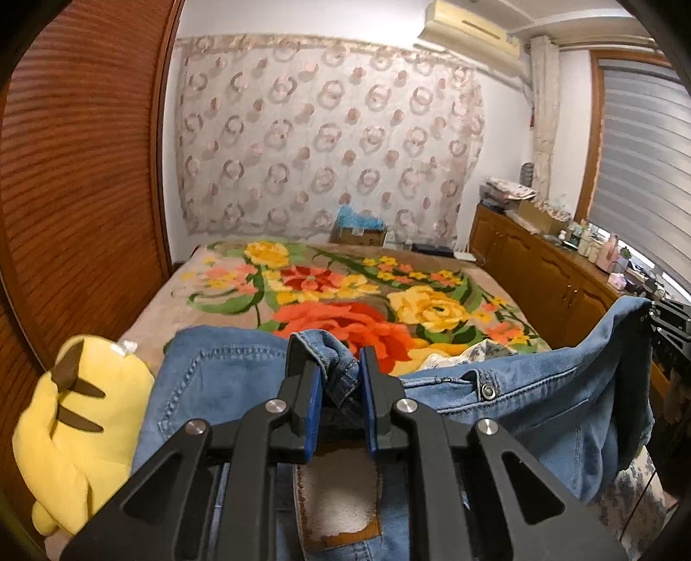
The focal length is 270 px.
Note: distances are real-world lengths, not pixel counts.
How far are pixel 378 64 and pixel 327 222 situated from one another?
1.21m

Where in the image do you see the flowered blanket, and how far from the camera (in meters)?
(345, 311), 0.840 meters

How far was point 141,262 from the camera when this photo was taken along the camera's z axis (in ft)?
2.41

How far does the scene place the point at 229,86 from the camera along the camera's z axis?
1.25m

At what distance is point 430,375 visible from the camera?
12.5 cm

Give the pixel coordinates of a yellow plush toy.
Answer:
(77,427)

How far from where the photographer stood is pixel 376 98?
143.7 cm

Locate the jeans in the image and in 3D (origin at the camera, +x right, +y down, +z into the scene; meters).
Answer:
(540, 401), at (0.125, 0.073, 0.123)

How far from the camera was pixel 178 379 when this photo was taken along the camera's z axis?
0.580ft

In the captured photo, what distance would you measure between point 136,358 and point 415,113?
1951mm

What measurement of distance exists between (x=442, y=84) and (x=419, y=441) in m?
2.09

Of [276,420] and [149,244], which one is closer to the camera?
[276,420]

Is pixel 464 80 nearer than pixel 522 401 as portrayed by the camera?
No

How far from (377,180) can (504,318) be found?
1.27 m

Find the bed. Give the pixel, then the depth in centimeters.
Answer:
(224, 285), 83.0 centimeters

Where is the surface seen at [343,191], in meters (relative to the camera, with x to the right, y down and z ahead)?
(-0.002, -0.659, 1.757)

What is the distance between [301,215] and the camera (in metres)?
1.81

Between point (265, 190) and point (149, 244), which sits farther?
point (265, 190)

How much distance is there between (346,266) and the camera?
1111 mm

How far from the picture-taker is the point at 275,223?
5.933 feet

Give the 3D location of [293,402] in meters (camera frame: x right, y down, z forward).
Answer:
(-0.016, 0.038, 0.080)
